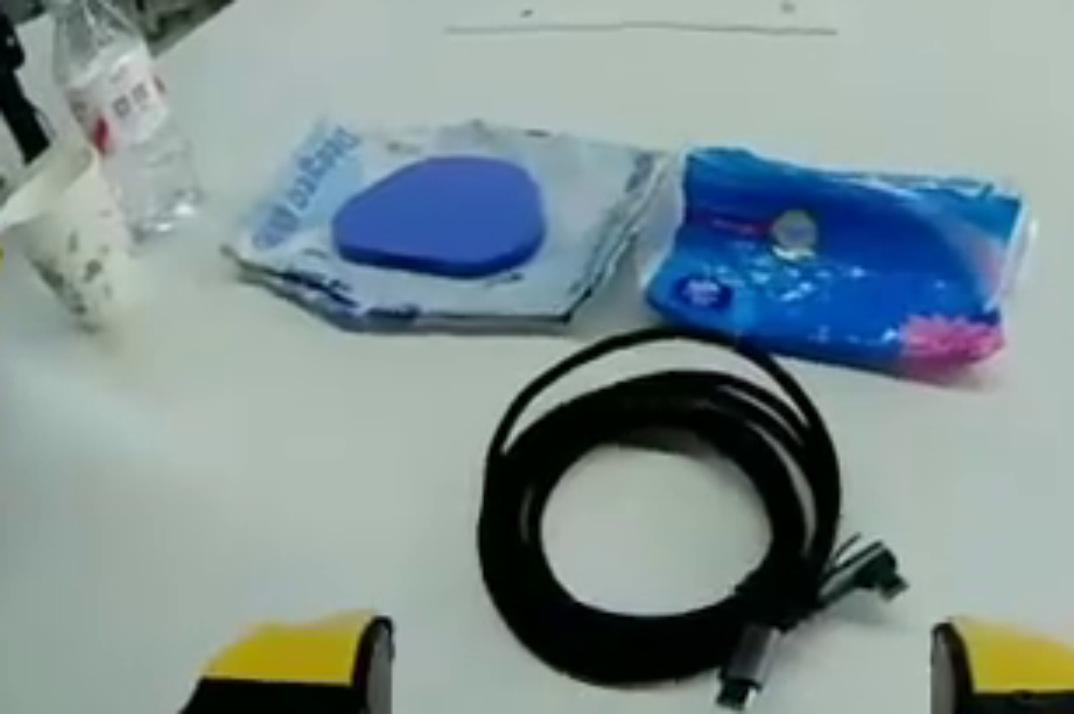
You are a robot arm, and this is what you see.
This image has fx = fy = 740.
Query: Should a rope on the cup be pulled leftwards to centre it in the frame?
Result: no
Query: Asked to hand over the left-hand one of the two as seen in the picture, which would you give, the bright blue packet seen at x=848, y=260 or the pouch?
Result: the pouch
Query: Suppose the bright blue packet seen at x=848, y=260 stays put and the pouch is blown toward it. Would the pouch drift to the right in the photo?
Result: yes
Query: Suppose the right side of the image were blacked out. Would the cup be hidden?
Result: no
